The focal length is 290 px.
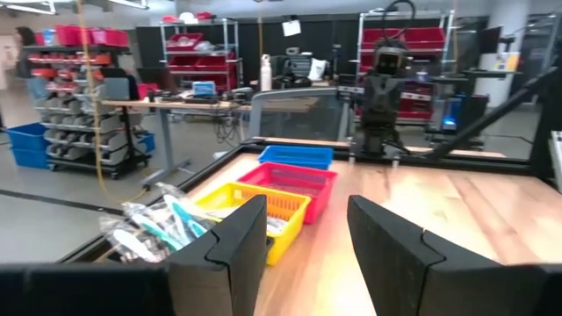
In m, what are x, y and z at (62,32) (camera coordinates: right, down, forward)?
(-1.965, -1.136, 2.506)

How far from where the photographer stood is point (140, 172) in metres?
2.990

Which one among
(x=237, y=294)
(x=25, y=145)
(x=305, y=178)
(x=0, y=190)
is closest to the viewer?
(x=237, y=294)

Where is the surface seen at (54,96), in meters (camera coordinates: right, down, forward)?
(-2.323, -0.643, 2.849)

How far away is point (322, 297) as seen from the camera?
31.5cm

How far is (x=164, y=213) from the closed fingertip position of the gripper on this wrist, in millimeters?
309

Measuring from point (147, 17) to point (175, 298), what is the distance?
6101 millimetres

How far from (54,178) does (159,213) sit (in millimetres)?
3229

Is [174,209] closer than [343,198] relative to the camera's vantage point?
Yes

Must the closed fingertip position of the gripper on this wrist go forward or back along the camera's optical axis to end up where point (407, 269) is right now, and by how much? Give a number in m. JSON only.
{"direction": "back", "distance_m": 0.044}

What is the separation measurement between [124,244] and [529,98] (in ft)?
2.614

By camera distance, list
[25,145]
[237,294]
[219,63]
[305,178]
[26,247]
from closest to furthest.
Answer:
[237,294] → [305,178] → [26,247] → [25,145] → [219,63]

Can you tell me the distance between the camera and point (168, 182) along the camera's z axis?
9.029 ft

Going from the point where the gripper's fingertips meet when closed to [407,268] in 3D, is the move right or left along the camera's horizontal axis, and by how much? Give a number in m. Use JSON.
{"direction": "right", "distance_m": 0.019}

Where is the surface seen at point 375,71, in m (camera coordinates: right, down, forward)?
(0.194, -0.188, 0.598)

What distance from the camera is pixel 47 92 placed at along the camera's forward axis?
285.3cm

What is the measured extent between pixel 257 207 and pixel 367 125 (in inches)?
26.63

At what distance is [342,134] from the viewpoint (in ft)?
3.980

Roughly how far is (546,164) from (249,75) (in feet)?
16.026

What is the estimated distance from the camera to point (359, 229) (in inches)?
3.67

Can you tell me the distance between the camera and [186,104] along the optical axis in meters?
2.227

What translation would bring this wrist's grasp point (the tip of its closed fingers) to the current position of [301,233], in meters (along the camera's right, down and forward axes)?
(0.018, 0.093, 0.325)

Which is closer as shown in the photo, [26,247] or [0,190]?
[26,247]

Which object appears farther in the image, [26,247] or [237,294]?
[26,247]

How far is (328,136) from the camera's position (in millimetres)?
1215

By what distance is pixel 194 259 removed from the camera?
0.201 feet

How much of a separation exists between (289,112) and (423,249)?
3.518 feet
